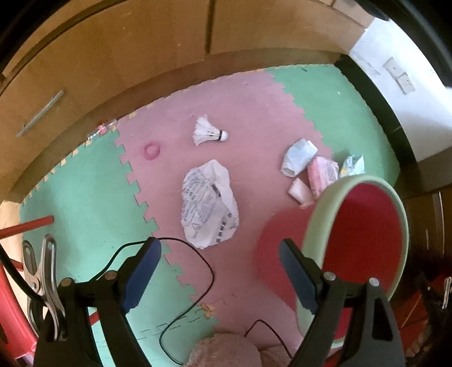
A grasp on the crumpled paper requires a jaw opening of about 10.7 centimetres.
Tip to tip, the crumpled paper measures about 16.1 centimetres.
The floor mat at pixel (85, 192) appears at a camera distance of 35.8 centimetres.
